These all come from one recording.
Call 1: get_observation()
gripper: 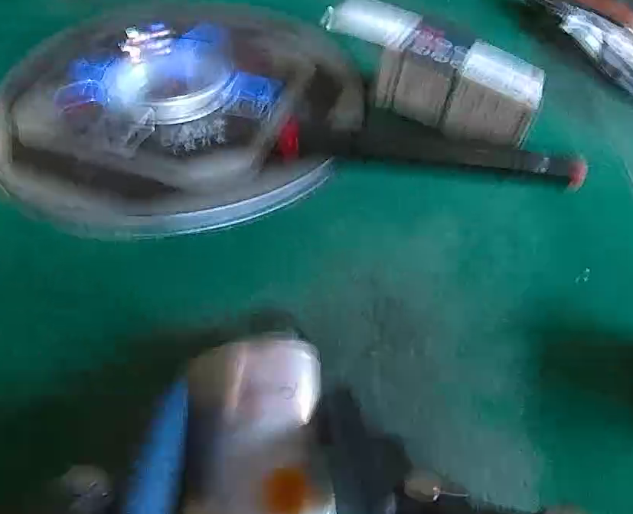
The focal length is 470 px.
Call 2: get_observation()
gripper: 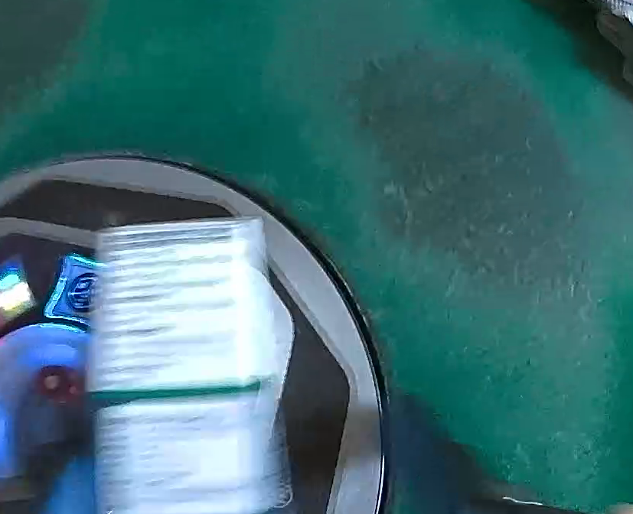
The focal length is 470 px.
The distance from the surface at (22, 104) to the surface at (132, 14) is 3.0 inches.
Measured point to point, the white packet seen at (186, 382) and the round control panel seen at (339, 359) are 1.8 inches apart.
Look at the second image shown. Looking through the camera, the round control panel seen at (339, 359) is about 5.4 inches away.
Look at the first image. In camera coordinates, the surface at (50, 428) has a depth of 4.4 inches.
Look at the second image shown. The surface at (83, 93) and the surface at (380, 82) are 5.2 inches apart.
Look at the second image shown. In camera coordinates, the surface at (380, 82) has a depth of 7.7 inches.
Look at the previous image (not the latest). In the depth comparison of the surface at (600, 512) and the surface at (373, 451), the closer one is the surface at (373, 451).
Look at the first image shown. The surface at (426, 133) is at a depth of 8.5 inches.
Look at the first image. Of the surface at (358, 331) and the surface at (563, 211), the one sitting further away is the surface at (563, 211).
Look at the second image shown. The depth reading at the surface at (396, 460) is 5.0 inches.
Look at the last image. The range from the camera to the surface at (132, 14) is 8.3 inches.
